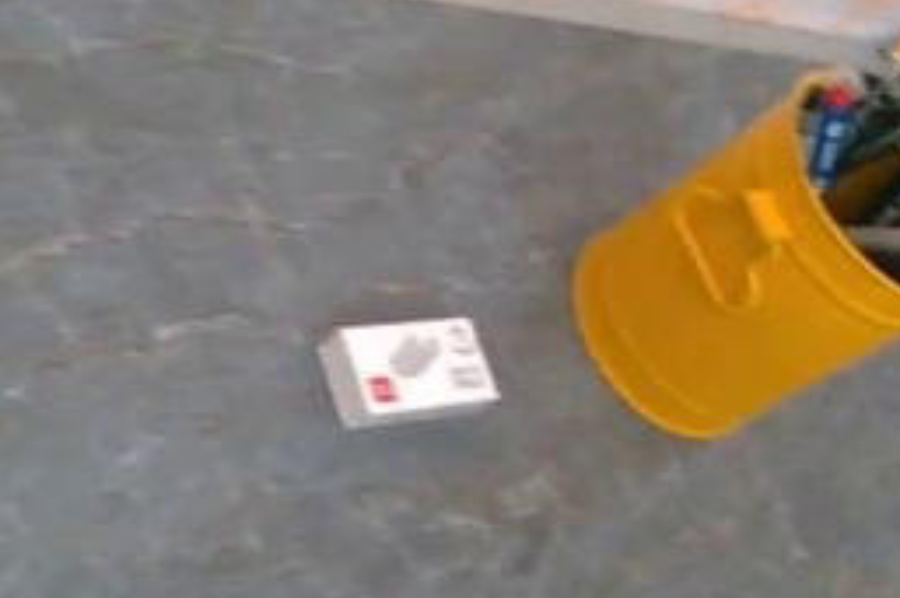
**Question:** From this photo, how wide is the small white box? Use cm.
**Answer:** 3.2

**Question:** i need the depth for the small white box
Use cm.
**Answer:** 44.5

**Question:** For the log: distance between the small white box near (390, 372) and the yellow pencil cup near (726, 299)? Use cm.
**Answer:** 11.7

